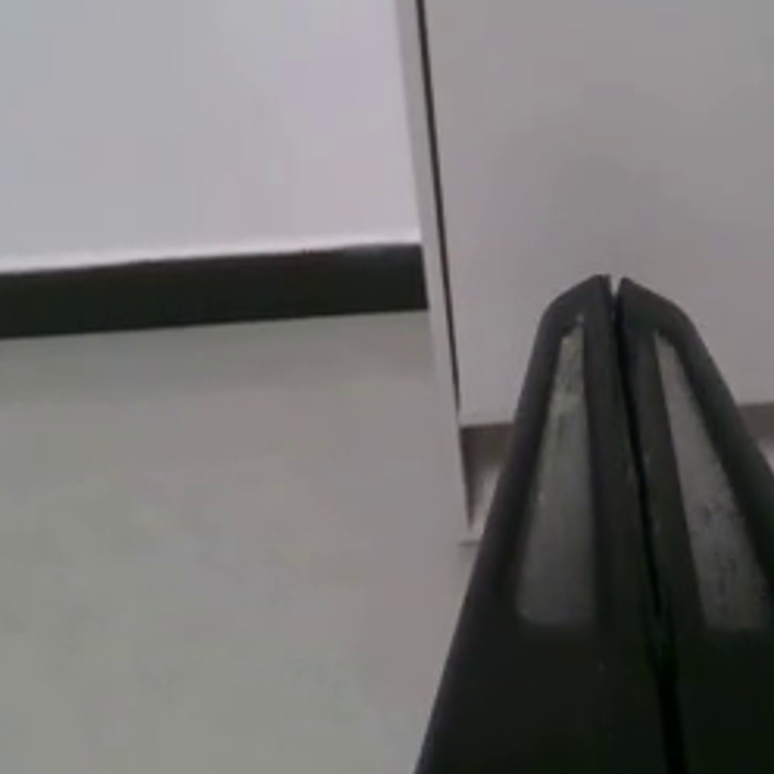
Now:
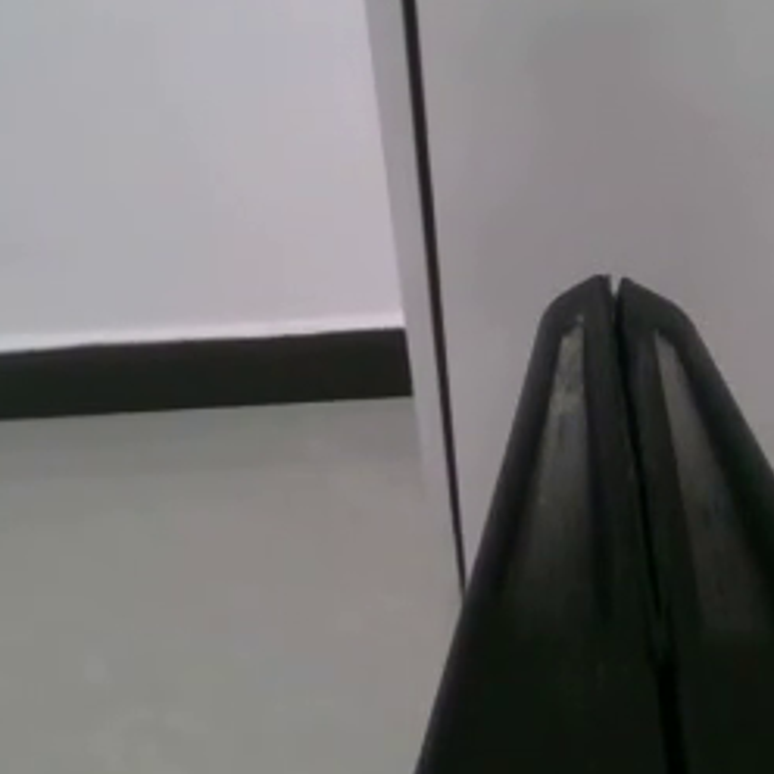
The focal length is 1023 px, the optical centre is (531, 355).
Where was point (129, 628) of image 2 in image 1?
[183, 485]
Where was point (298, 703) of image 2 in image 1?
[326, 535]
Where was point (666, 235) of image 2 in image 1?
[592, 42]
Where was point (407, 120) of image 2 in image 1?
out of view
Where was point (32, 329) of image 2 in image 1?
[99, 246]
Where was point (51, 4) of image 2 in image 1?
out of view
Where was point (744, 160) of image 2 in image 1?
out of view
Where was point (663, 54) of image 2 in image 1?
out of view
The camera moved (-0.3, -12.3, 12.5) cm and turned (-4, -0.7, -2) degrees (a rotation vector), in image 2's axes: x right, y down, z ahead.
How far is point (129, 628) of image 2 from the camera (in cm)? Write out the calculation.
Same point in image 1: (183, 485)
Lens distortion: small
Corrected for the turn = (183, 485) rotated by (4, 0.7, 2) degrees = (196, 401)
Shift in y = 401 - 628 = -227 px
Pixels from centre = 401 - 355 = 46 px
Depth = (focal length * move down - pixels from centre * move ahead) / shift = (1023 * (-12.3) - 46 * 12.5) / (-227) = (-12582.9 - 575) / (-227) = -13157.9 / (-227) = 58.0 cm
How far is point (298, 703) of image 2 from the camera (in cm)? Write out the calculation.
Same point in image 1: (326, 535)
Lens distortion: small
Corrected for the turn = (326, 535) rotated by (4, 0.7, 2) degrees = (336, 455)
Shift in y = 455 - 703 = -248 px
Pixels from centre = 455 - 355 = 100 px
Depth = (focal length * move down - pixels from centre * move ahead) / shift = (1023 * (-12.3) - 100 * 12.5) / (-248) = (-12582.9 - 1250) / (-248) = -13832.9 / (-248) = 55.8 cm
